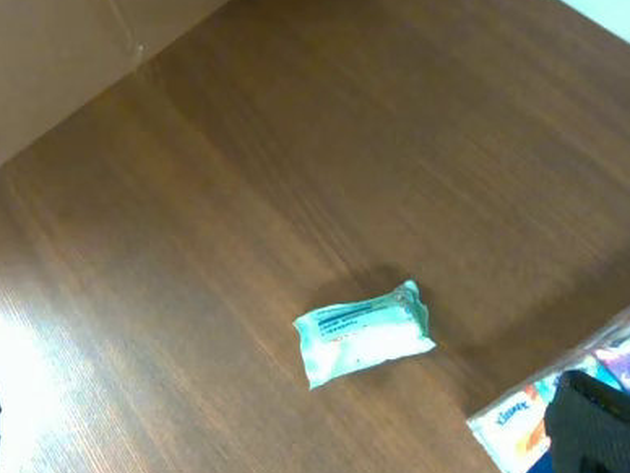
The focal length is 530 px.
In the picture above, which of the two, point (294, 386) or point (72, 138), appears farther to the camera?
point (72, 138)

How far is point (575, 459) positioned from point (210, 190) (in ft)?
1.663

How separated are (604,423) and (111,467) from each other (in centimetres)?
48.4

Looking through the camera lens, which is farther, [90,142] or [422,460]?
[90,142]

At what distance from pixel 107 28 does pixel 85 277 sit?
274 mm

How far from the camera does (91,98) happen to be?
24.36 inches

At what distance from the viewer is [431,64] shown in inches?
23.77

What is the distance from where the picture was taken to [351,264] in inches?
20.61

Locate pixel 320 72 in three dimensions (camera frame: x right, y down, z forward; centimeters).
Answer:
(0.6, -19.2, 61.1)

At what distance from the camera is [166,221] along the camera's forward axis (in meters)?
0.554

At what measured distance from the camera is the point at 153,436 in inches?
18.76

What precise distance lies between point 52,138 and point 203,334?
1.001 ft

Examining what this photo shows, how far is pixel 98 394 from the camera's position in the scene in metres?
0.494

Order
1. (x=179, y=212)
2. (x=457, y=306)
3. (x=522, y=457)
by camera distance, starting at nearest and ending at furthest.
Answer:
(x=522, y=457) < (x=457, y=306) < (x=179, y=212)

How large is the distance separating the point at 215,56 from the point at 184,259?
26.1 cm

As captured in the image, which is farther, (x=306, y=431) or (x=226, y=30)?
(x=226, y=30)

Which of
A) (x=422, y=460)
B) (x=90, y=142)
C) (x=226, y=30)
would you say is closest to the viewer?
(x=422, y=460)

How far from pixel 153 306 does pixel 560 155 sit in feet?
1.455

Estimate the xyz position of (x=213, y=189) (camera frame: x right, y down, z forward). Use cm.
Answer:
(-11.0, -5.1, 56.4)

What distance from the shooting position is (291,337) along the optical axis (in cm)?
50.1

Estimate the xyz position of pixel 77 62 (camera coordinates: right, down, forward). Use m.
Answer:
(-0.266, -0.194, 0.570)

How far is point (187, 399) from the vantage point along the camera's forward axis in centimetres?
48.6

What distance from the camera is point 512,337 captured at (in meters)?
0.489
